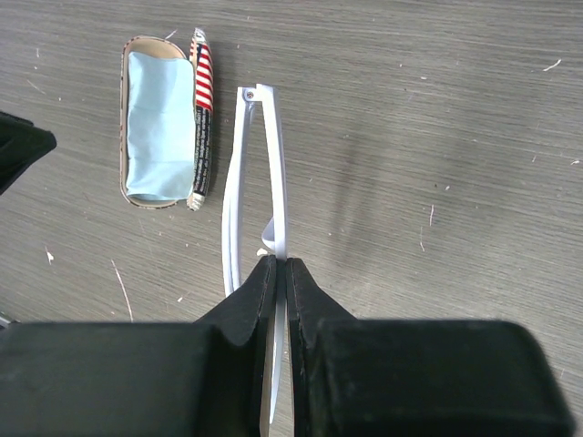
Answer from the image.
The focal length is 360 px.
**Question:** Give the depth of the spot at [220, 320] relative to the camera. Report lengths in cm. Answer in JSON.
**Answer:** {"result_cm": 8.2}

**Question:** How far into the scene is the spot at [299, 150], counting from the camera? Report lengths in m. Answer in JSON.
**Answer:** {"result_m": 0.323}

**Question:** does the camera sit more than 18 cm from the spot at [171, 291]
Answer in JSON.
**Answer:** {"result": true}

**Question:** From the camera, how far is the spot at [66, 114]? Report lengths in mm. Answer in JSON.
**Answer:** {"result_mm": 413}

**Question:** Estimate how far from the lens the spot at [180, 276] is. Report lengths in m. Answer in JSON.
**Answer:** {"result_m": 0.370}

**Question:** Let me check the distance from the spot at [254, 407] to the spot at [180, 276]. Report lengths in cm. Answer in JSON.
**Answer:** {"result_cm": 32.1}

